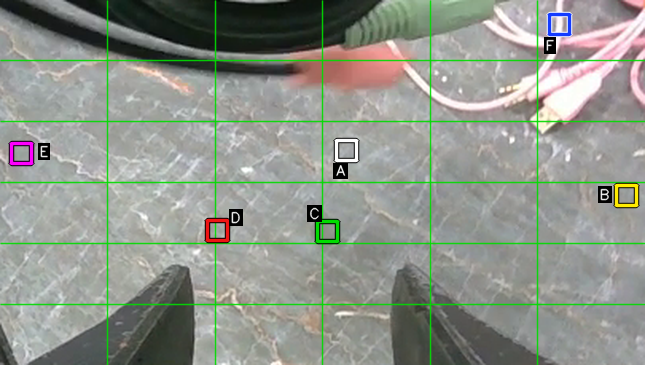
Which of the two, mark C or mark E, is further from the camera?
mark E
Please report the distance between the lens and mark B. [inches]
14.1
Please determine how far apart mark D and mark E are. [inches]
6.1
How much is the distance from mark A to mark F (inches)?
6.1
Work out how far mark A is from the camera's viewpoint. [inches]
15.8
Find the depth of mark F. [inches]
16.9
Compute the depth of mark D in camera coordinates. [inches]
15.0
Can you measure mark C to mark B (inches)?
6.1
